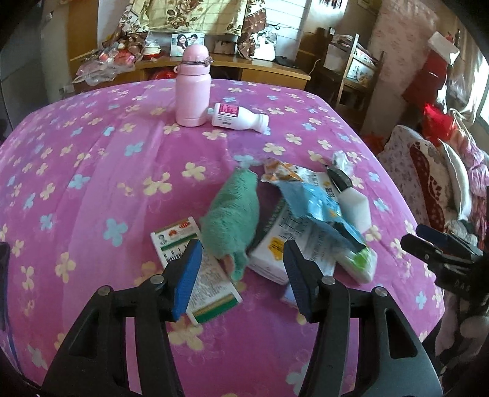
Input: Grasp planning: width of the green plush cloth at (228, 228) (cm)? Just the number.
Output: 5.2
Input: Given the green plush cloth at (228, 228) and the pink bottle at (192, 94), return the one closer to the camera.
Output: green plush cloth
